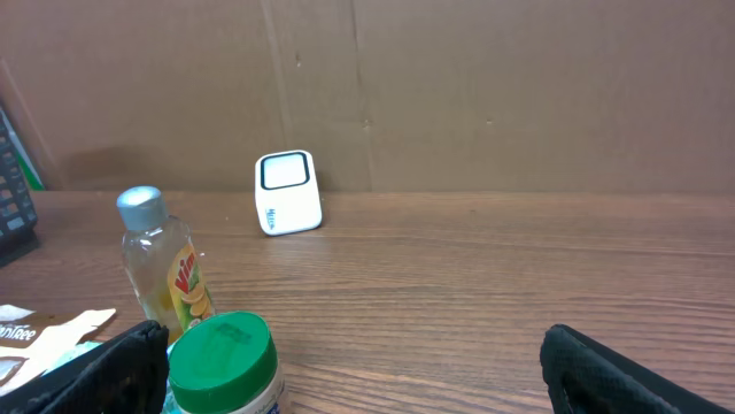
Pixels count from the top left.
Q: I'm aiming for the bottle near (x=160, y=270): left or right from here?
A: left
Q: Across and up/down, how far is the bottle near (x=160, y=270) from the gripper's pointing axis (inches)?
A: left: 6.3 in; down: 3.7 in
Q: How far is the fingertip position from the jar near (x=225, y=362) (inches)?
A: 6.7 in
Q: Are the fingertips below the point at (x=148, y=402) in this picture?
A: no
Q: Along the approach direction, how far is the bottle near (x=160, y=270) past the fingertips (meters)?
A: 0.168 m
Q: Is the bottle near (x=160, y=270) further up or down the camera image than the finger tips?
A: up
